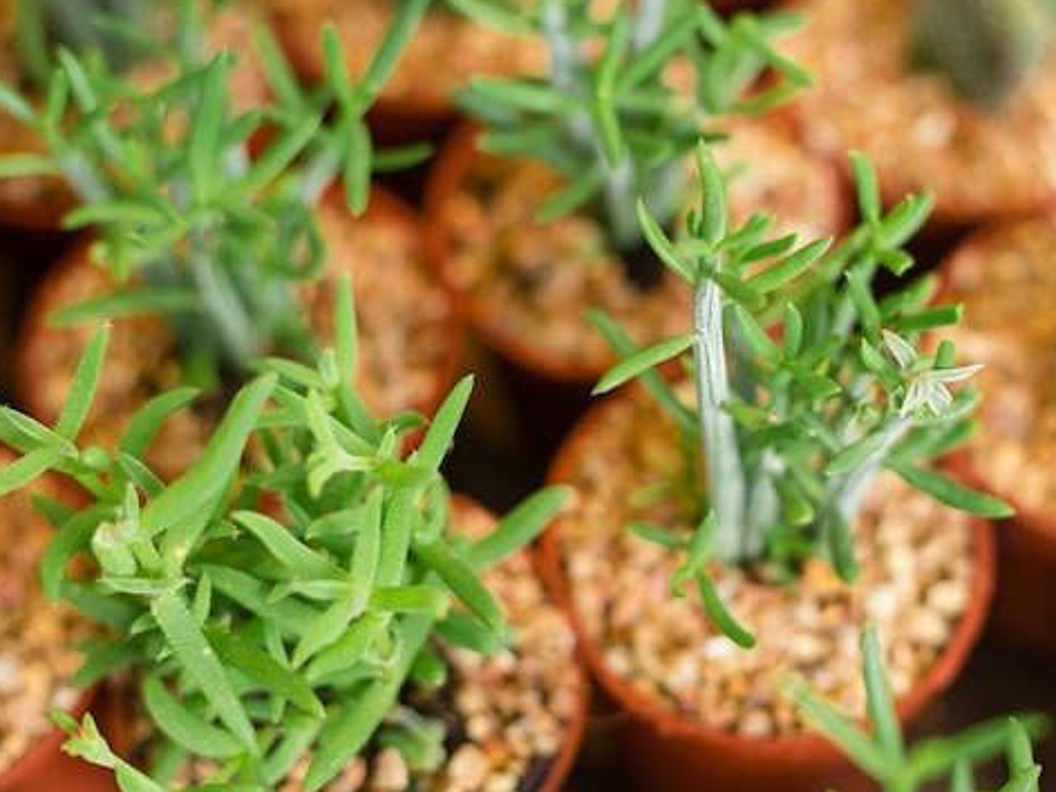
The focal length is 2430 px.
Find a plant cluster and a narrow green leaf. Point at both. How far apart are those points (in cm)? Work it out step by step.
Plant cluster: at (802, 381), depth ~ 29.0 cm
Narrow green leaf: at (365, 708), depth ~ 29.3 cm
Difference across the image ~ 6.6 cm
Depth difference = 29.3 - 29.0 = 0.3 cm
Distance = sqrt(difference across the image**2 + depth difference**2) = sqrt(6.6**2 + 0.3**2) = 6.6 cm
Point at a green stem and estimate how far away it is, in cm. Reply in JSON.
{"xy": [719, 423], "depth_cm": 30.5}
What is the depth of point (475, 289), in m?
0.372
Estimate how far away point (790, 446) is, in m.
0.304
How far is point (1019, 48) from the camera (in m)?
0.389
